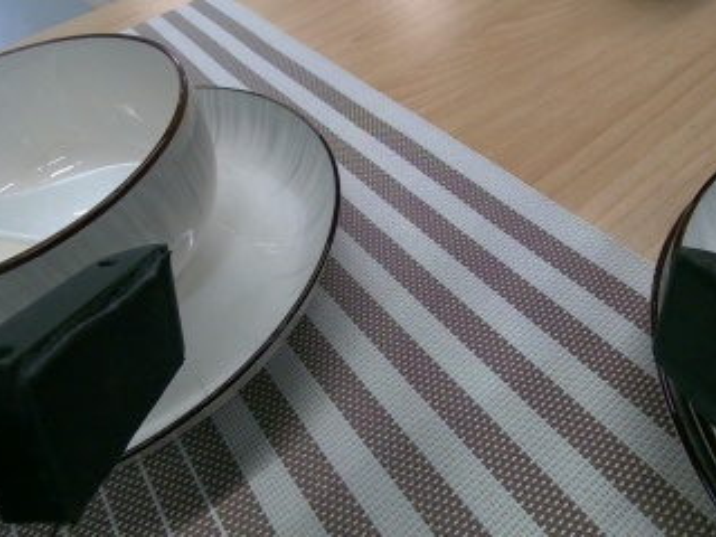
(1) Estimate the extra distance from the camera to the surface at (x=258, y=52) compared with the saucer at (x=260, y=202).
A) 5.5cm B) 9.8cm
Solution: B
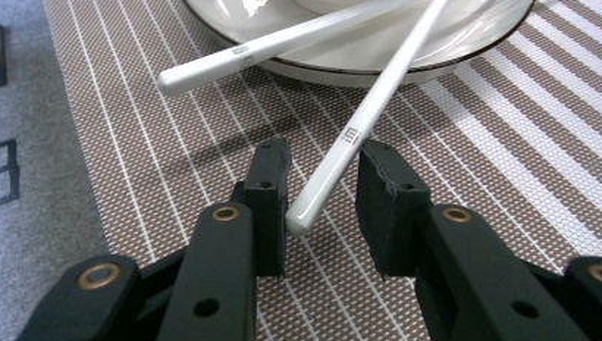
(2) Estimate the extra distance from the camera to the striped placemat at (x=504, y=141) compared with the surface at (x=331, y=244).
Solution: 2.5cm.
